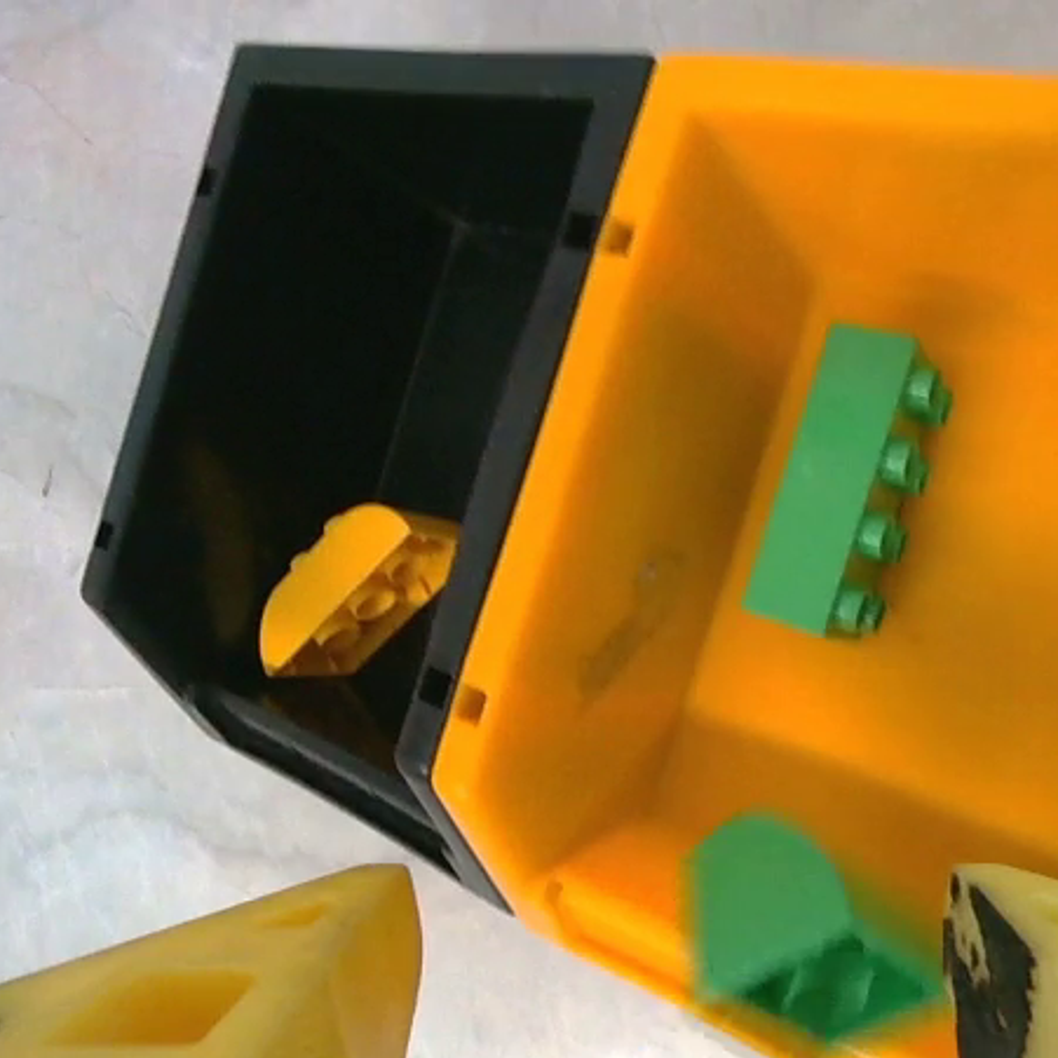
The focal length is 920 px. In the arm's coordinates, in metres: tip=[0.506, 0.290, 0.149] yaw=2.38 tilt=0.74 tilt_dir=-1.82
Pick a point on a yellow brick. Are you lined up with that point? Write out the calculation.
Yellow brick: at (355, 589)
Where the gripper would land if lowered vertically: (910, 805)
Offset right in the image ≈ -0.138 m
Offset up in the image ≈ 0.055 m
Image right, in the arm's axes = (cos(yaw), sin(yaw)) = (cos(2.38), sin(2.38)) = (-0.724, 0.690)
Image up, in the arm's axes = (-sin(yaw), cos(yaw)) = (-0.690, -0.724)
Move = offset right * image right + offset up * image up = -0.138 * (-0.724, 0.690) + 0.055 * (-0.690, -0.724) = (0.062, -0.135) m
New position = tip + move = (0.506, 0.290) + (0.062, -0.135) = (0.568, 0.155) m
Distance to move = sqrt(0.062^2 + (-0.135)^2) = 0.149 m
Lined up (within 0.02 m)? 0.149 >= 0.02, so no
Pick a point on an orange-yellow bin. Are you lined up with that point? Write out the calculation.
Orange-yellow bin: at (1052, 282)
Where the gripper would land if lowered vertically: (910, 805)
Offset right in the image ≈ 0.039 m
Offset up in the image ≈ 0.103 m
Image right, in the arm's axes = (cos(yaw), sin(yaw)) = (cos(2.38), sin(2.38)) = (-0.724, 0.690)
Image up, in the arm's axes = (-sin(yaw), cos(yaw)) = (-0.690, -0.724)
Move = offset right * image right + offset up * image up = 0.039 * (-0.724, 0.690) + 0.103 * (-0.690, -0.724) = (-0.099, -0.048) m
New position = tip + move = (0.506, 0.290) + (-0.099, -0.048) = (0.407, 0.242) m
Distance to move = sqrt((-0.099)^2 + (-0.048)^2) = 0.110 m
Lined up (within 0.02 m)? 0.110 >= 0.02, so no
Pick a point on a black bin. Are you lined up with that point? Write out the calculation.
Black bin: at (207, 353)
Where the gripper would land if lowered vertically: (910, 805)
Offset right in the image ≈ -0.154 m
Offset up in the image ≈ 0.111 m
Image right, in the arm's axes = (cos(yaw), sin(yaw)) = (cos(2.38), sin(2.38)) = (-0.724, 0.690)
Image up, in the arm's axes = (-sin(yaw), cos(yaw)) = (-0.690, -0.724)
Move = offset right * image right + offset up * image up = -0.154 * (-0.724, 0.690) + 0.111 * (-0.690, -0.724) = (0.035, -0.187) m
New position = tip + move = (0.506, 0.290) + (0.035, -0.187) = (0.541, 0.103) m
Distance to move = sqrt(0.035^2 + (-0.187)^2) = 0.190 m
Lined up (within 0.02 m)? 0.190 >= 0.02, so no
